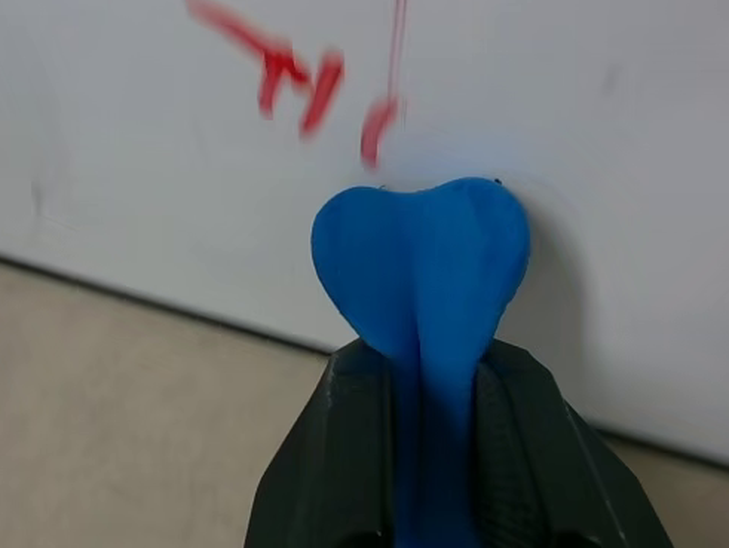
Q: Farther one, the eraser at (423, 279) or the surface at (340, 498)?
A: The eraser at (423, 279), I'd say.
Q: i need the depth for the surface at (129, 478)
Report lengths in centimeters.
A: Close to 14cm.
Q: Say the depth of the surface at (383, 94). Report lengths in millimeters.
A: I'd estimate 102mm.
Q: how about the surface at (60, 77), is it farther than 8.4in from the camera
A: no
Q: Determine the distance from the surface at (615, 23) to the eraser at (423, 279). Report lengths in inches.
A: 2in or so.
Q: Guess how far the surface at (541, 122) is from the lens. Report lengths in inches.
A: Estimated at 4in.
